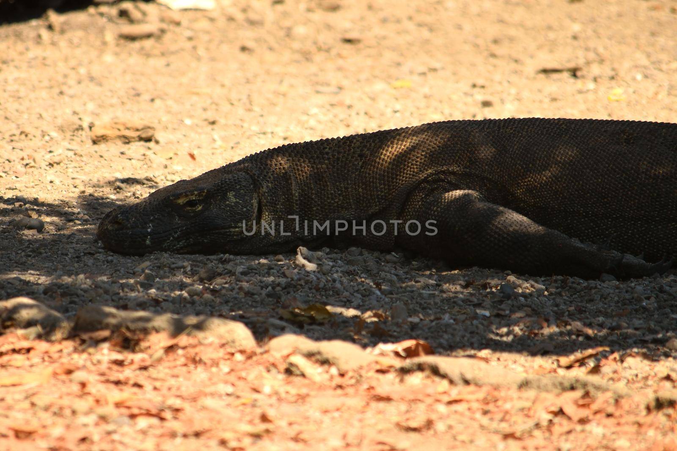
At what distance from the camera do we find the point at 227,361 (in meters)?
5.74

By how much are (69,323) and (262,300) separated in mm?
1463

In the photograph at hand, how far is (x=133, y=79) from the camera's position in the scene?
17953mm

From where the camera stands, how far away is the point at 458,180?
9.20 meters

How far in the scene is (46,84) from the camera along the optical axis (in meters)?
17.3

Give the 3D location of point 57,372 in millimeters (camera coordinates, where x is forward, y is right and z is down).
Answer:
(5410, -1132, 593)

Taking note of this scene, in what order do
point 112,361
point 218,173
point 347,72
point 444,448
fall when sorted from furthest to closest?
point 347,72 > point 218,173 > point 112,361 > point 444,448

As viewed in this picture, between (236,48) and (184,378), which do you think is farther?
(236,48)

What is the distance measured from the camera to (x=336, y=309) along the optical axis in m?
7.03

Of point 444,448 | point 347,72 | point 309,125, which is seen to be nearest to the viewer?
point 444,448

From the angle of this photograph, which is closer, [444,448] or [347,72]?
[444,448]

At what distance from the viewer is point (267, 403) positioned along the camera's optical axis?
16.9ft

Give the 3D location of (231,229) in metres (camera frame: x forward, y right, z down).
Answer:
(9.18, -0.73, 0.02)

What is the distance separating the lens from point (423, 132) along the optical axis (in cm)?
966

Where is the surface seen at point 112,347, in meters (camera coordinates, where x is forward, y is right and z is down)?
(5.82, -0.98, 0.53)

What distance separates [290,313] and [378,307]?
2.17 feet

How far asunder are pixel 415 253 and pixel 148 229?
1886 millimetres

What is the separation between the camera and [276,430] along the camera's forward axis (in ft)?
15.6

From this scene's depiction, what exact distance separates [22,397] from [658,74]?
47.2 ft

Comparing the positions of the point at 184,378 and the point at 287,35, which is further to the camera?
the point at 287,35

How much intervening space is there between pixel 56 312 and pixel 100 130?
303 inches

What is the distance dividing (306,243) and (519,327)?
293 centimetres

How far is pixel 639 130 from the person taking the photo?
9.12 metres
